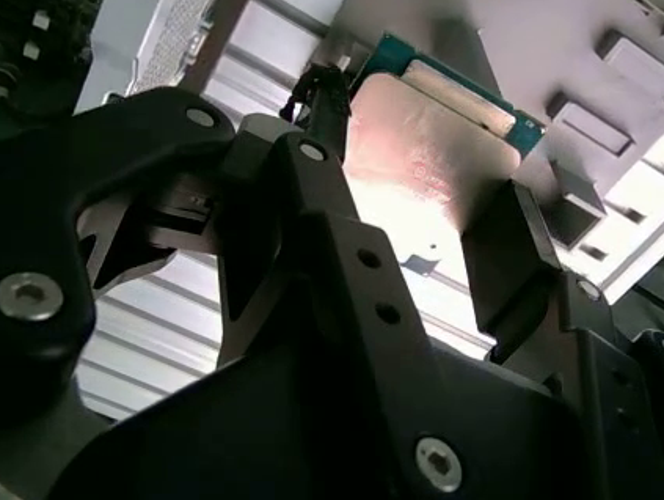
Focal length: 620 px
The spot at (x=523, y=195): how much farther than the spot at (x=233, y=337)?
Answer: 1.6 inches more distance.
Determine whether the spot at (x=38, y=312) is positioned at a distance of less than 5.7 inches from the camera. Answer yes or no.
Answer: yes
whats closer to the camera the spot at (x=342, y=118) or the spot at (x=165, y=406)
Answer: The spot at (x=165, y=406), by the look of it.
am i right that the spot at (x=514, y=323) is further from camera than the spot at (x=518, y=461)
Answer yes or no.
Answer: yes
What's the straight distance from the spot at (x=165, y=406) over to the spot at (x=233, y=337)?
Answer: Around 1.4 inches, point to point.
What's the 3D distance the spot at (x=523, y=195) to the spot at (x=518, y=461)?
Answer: Estimated: 3.2 inches.
